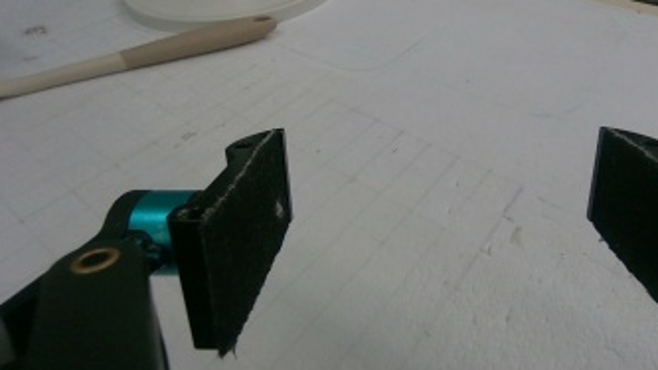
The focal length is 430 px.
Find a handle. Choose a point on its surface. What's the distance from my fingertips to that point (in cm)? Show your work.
Where the fingertips would meet: pixel (428, 163), depth ≈ 11.2 cm
Handle: pixel (230, 34), depth ≈ 33.5 cm
Forward = object depth - fingertip depth = 33.5 - 11.2 = 22.3 cm
Right of the fingertips ≈ -13.7 cm
Down from the fingertips ≈ -8.7 cm
Straight-line distance = √(forward² + right² + down²) = √(22.3² + (-13.7)² + (-8.7)²) = 27.6 cm
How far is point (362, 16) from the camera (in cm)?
38.3
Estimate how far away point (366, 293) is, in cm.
18.1
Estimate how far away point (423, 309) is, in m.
0.175
